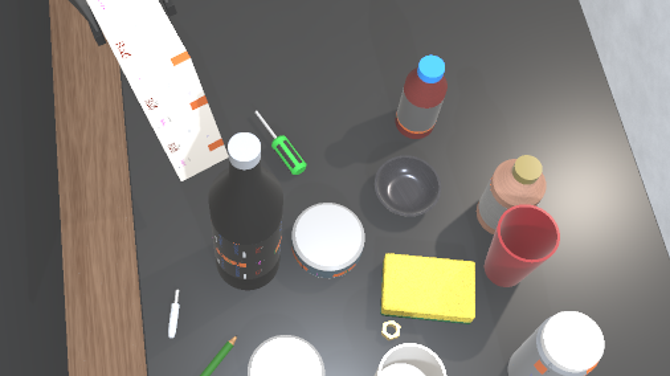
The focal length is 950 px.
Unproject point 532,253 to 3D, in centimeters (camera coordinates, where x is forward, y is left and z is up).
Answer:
(111.8, -22.5, -7.4)

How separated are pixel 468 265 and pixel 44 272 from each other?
103.0cm

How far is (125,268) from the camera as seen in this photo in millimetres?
2101

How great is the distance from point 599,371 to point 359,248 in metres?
0.300

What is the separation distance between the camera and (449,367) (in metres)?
1.100

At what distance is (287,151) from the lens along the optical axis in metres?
1.171

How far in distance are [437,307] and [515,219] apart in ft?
0.435

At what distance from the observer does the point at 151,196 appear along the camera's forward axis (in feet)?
3.796

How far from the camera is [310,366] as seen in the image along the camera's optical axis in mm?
1053

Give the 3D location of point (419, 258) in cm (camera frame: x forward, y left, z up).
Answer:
(112.0, -9.6, -8.1)

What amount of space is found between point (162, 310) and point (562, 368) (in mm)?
443

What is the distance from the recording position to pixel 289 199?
116.9cm

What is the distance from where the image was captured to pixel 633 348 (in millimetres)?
1125

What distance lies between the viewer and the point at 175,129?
964 millimetres
